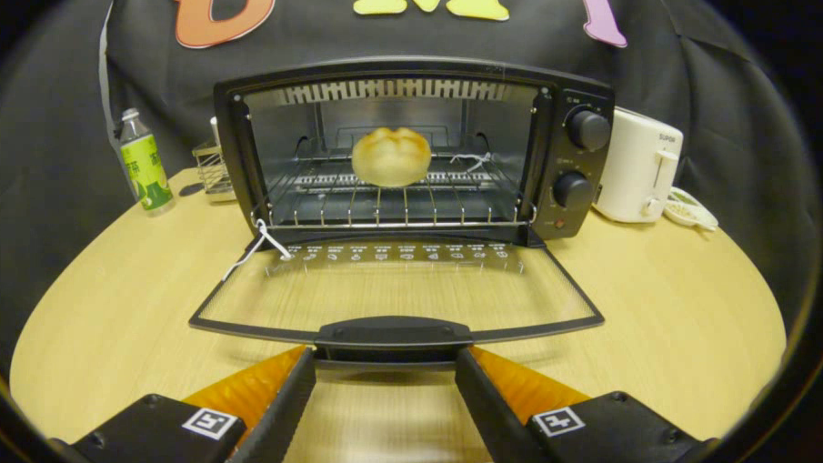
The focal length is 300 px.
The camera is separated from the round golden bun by 233 mm.
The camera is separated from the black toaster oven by 206 mm.
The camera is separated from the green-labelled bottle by 321 mm.
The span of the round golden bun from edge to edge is 68 mm.
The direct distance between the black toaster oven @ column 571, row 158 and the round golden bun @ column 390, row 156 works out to 155 mm.
